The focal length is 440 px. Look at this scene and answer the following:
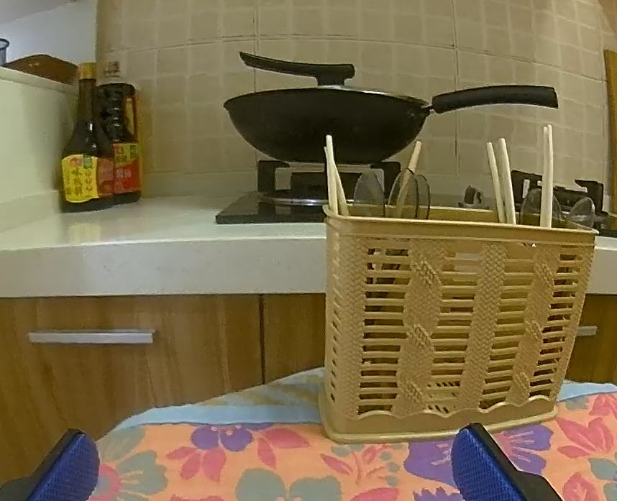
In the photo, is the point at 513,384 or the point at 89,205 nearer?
the point at 513,384

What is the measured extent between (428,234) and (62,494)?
0.714 ft

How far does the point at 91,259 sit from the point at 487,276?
1.096ft

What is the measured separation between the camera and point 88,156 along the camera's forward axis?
678mm

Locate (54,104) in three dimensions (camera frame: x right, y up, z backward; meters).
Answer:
(-0.461, 0.288, -0.694)

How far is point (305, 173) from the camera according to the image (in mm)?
680

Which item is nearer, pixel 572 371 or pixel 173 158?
pixel 572 371

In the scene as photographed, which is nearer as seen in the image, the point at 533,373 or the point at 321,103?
the point at 533,373

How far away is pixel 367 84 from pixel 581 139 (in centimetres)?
58.1

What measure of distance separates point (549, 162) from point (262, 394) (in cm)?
28.8

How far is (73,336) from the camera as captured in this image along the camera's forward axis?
0.396m

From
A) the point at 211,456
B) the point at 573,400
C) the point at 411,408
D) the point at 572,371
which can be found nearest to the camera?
the point at 211,456

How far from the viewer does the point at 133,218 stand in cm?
56.1

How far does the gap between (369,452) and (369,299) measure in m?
0.100

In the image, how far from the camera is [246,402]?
1.026 ft

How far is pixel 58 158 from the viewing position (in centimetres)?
71.9

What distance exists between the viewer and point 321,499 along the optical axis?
8.50 inches

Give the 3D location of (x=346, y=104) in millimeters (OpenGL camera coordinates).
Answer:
(50, 189, -547)

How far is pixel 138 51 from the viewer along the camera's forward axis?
887 millimetres

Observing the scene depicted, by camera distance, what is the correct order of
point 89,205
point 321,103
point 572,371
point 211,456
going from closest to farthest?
point 211,456 < point 572,371 < point 321,103 < point 89,205

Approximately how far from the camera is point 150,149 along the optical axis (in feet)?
3.059

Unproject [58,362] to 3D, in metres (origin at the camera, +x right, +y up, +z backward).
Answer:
(-0.268, -0.114, -0.409)

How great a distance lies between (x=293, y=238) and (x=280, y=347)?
4.43 inches
